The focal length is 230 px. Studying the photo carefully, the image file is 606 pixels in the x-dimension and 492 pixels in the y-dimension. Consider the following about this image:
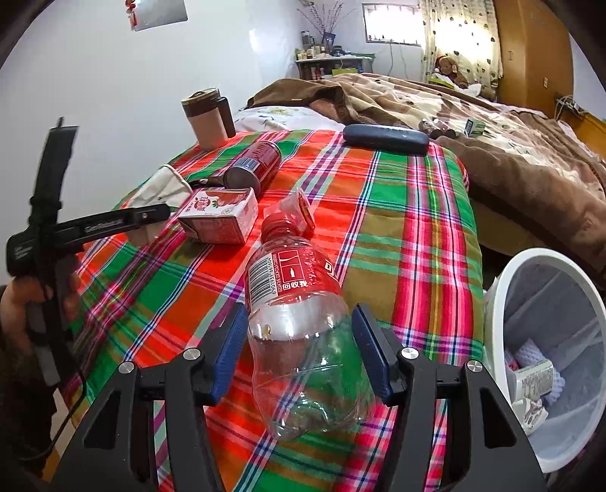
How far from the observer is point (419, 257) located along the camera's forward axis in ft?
0.595

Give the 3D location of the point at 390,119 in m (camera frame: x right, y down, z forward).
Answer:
(0.285, -0.405, 0.592)

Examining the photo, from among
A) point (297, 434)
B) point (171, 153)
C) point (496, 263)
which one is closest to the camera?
point (297, 434)

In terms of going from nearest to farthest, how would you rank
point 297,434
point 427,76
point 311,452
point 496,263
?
point 297,434 → point 311,452 → point 496,263 → point 427,76

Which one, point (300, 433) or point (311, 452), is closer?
point (300, 433)

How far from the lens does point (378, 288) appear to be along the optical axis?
169mm

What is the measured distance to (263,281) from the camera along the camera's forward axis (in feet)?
0.363

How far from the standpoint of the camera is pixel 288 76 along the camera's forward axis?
71.20 inches

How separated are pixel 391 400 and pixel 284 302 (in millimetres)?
60

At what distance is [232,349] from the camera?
86 millimetres

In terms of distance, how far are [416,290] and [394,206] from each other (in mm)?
105

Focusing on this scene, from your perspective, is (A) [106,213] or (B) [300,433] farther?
(A) [106,213]

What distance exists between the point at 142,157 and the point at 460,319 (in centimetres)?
140.1

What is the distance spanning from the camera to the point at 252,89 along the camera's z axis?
1.494 meters

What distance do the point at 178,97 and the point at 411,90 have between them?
134.5cm

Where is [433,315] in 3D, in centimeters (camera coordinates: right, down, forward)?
(10.0, 4.6, 14.5)

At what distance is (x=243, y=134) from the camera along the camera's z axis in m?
0.488

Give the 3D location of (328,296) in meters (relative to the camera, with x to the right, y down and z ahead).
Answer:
(0.014, 0.020, 0.102)

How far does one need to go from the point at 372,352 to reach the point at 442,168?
0.311 meters

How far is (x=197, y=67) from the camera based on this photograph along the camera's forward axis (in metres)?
1.025

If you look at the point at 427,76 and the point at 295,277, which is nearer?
the point at 295,277

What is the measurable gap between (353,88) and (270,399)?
1.078m

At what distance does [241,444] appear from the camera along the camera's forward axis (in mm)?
104
